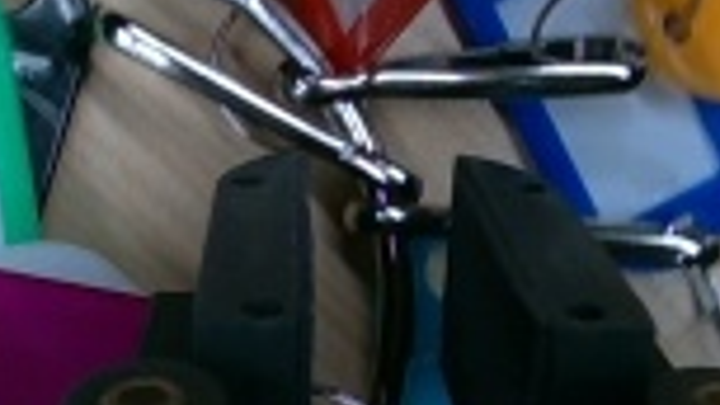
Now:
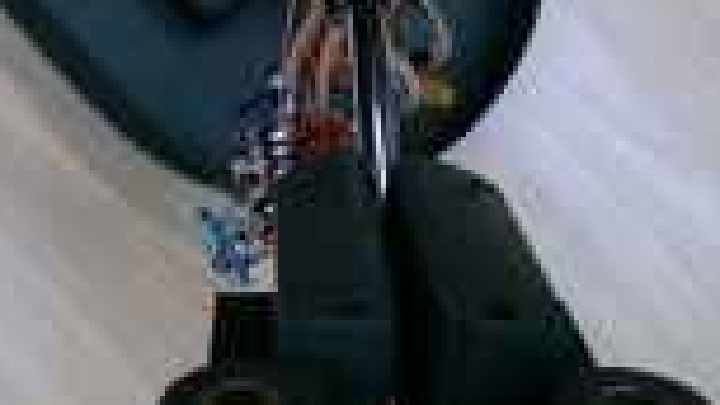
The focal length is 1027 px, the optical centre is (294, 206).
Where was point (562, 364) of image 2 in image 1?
on the gripper
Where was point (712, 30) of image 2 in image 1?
out of view
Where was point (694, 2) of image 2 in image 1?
out of view
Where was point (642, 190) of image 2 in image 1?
out of view
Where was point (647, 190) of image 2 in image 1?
out of view
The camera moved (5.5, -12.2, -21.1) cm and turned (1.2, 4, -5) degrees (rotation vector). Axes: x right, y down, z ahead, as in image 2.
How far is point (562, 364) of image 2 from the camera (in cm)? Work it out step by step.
In image 1: it moves with the camera, so can't triangulate
Depth ≈ 7.9 cm
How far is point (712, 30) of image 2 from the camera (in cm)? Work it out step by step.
In image 1: out of view, so can't triangulate
Depth ≈ 34.6 cm
